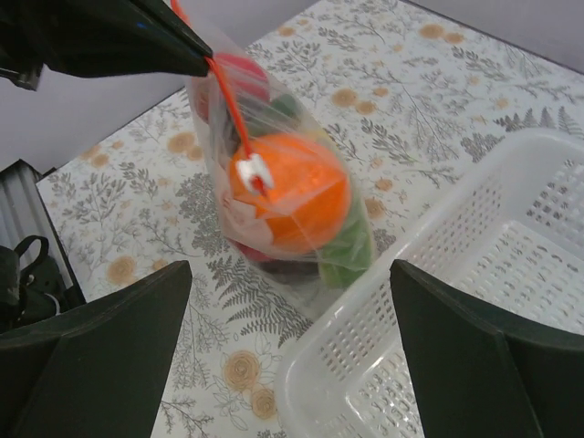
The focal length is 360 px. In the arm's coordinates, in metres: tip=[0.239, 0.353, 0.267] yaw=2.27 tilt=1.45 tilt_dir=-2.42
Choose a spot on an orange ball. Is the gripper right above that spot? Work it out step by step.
Orange ball: pixel (305, 209)
Spot straight below the gripper: (332, 364)
Offset right in the image ~ 0.002 m
Offset up in the image ~ 0.053 m
Image right, in the arm's axes = (cos(yaw), sin(yaw)) = (cos(2.27), sin(2.27)) = (-0.644, 0.765)
Image up, in the arm's axes = (-sin(yaw), cos(yaw)) = (-0.765, -0.644)
Move = offset right * image right + offset up * image up = 0.002 * (-0.644, 0.765) + 0.053 * (-0.765, -0.644) = (-0.042, -0.033) m
Goal = tip + move = (0.239, 0.353) + (-0.042, -0.033) = (0.197, 0.320) m
Length of the move = sqrt((-0.042)**2 + (-0.033)**2) = 0.053 m
Lined up (within 0.02 m)? 0.053 >= 0.02, so no
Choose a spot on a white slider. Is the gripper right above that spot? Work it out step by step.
White slider: pixel (252, 168)
Spot straight below the gripper: (332, 364)
Offset right in the image ~ -0.025 m
Offset up in the image ~ 0.070 m
Image right, in the arm's axes = (cos(yaw), sin(yaw)) = (cos(2.27), sin(2.27)) = (-0.644, 0.765)
Image up, in the arm's axes = (-sin(yaw), cos(yaw)) = (-0.765, -0.644)
Move = offset right * image right + offset up * image up = -0.025 * (-0.644, 0.765) + 0.070 * (-0.765, -0.644) = (-0.037, -0.064) m
Goal = tip + move = (0.239, 0.353) + (-0.037, -0.064) = (0.202, 0.289) m
Length of the move = sqrt((-0.037)**2 + (-0.064)**2) = 0.074 m
Lined up (within 0.02 m)? 0.074 >= 0.02, so no
